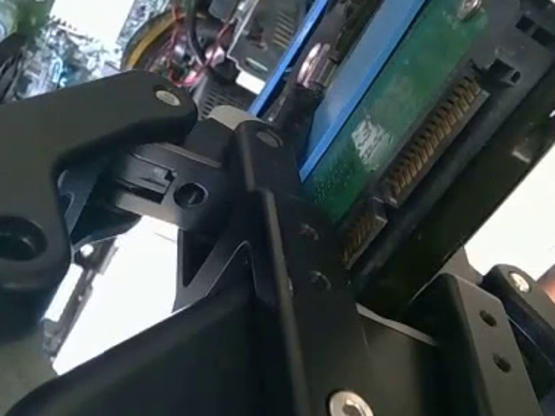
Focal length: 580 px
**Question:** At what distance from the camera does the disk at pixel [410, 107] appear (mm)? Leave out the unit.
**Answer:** 104

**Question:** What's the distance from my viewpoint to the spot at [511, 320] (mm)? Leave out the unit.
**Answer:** 113

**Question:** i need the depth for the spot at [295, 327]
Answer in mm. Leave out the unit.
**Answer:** 74

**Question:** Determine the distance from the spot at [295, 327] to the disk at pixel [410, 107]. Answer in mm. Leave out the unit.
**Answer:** 50

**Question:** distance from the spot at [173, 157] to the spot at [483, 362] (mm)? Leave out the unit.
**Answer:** 62

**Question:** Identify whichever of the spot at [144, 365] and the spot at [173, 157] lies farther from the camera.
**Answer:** spot at [173, 157]

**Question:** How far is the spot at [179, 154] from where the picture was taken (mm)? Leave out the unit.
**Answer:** 106

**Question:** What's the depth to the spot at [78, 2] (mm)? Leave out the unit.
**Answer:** 386

